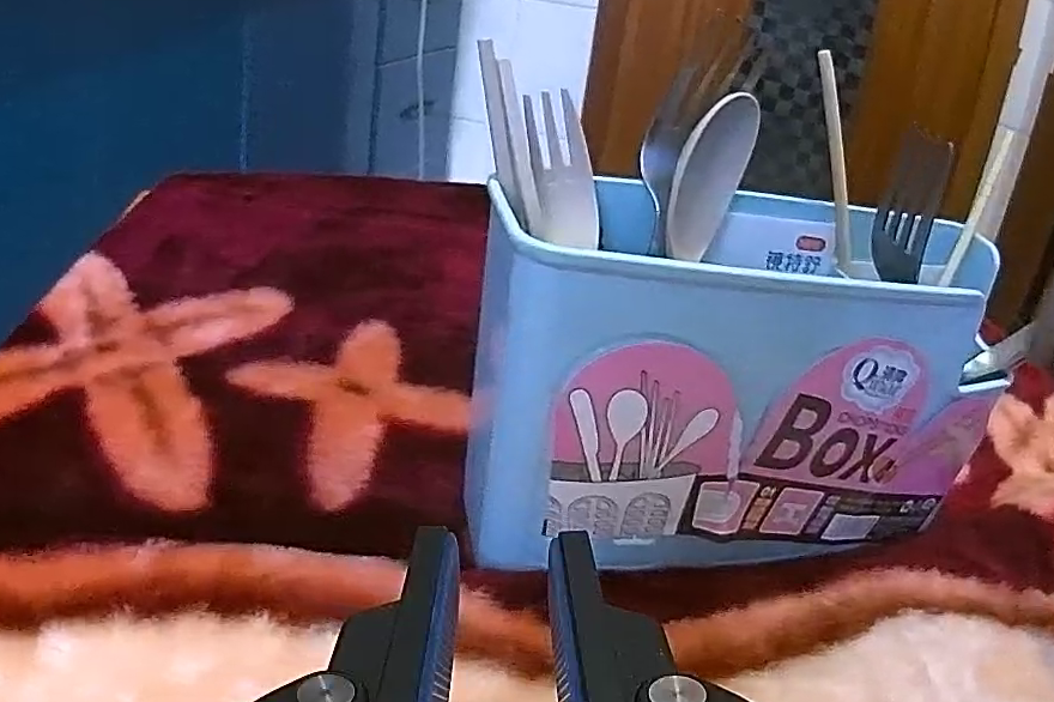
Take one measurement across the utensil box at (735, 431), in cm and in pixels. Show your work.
Physical size ~ 11.8 cm
Edges: (735, 200), (735, 562)
Size in the image = 562 - 200 = 362 px
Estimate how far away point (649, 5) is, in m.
1.279
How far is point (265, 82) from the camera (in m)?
0.894
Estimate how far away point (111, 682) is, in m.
0.160
